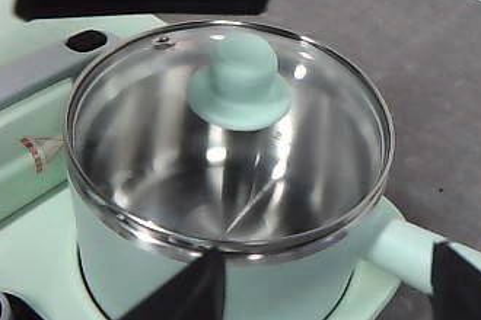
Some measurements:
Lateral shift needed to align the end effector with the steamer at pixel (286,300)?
0.019 meters left

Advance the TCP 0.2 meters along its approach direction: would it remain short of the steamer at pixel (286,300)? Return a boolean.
false

